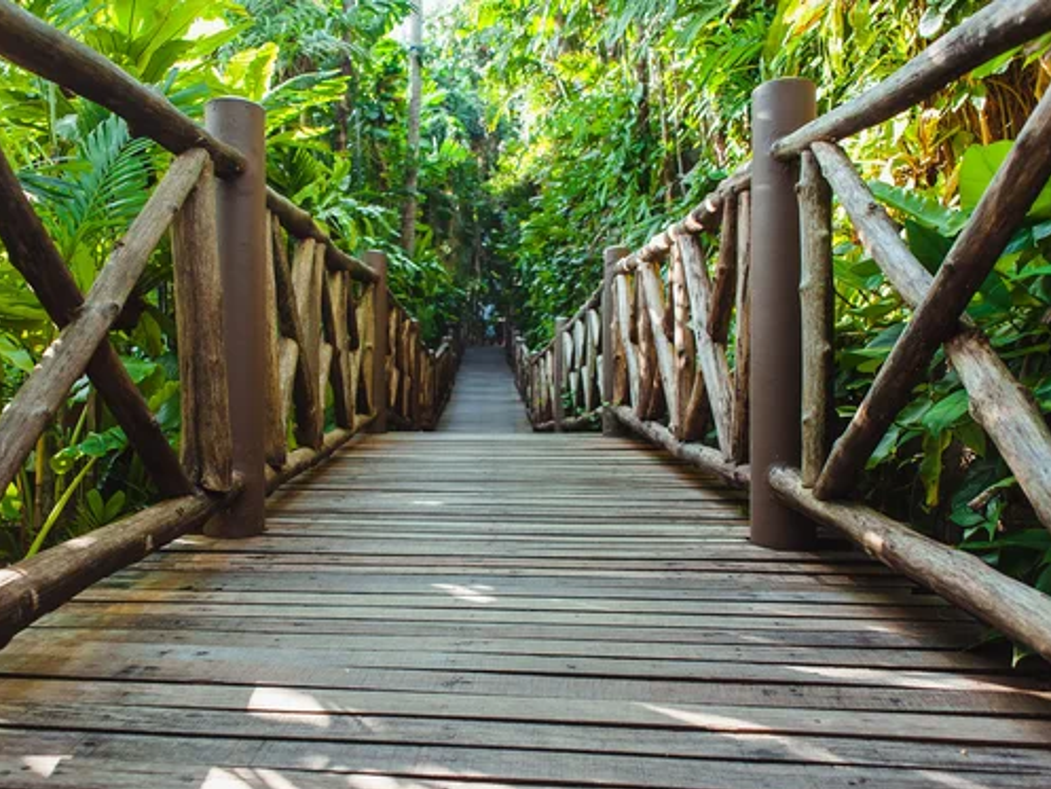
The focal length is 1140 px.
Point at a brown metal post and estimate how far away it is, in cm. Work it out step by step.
Pixel: (777, 316)
Edges: (772, 544), (781, 79)
Span in pixels = √((781 - 772)² + (544 - 79)²) = 465 px
True span ≈ 117.3 cm
Depth = focal length × true span / span in pixels = 1140 × 117.3 / 465 = 287.6 cm
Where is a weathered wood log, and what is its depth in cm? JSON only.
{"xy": [37, 405], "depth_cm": 196.4}
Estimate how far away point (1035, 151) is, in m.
1.752
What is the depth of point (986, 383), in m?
1.918
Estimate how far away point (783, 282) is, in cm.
284.2
